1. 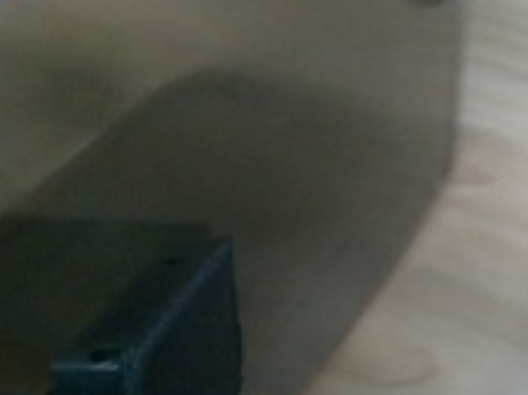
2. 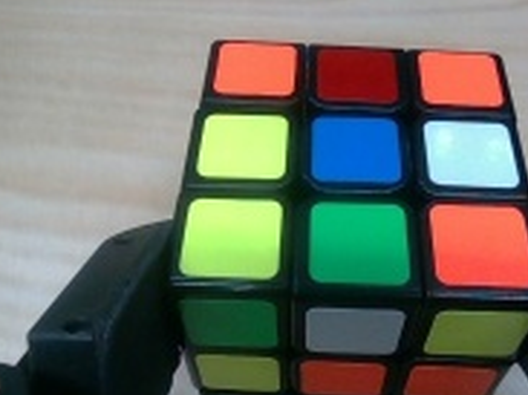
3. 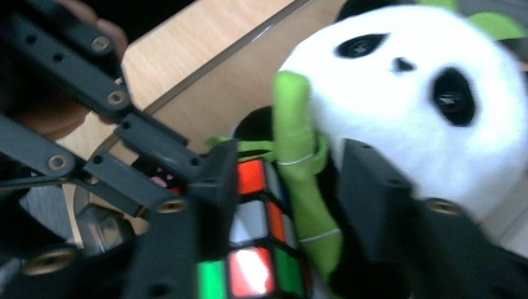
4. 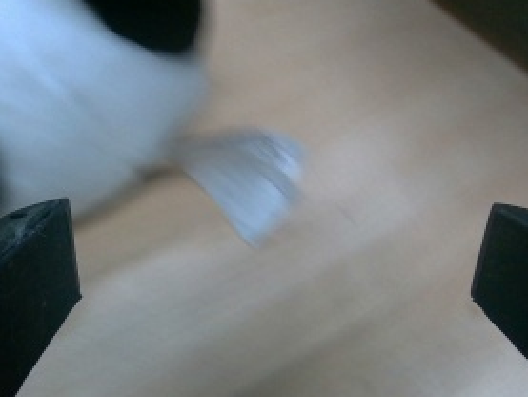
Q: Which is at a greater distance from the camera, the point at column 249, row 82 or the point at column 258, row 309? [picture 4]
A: the point at column 249, row 82
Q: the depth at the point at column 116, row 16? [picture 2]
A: 0.232 meters
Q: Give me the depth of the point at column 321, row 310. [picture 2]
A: 0.081 meters
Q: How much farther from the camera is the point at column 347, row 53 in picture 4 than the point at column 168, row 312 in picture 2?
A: 0.174 meters
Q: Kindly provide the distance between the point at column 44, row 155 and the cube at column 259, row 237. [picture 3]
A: 0.074 meters
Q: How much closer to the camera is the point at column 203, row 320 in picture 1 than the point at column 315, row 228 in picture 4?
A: 0.109 meters
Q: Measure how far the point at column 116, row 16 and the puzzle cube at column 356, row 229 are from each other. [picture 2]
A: 0.176 meters
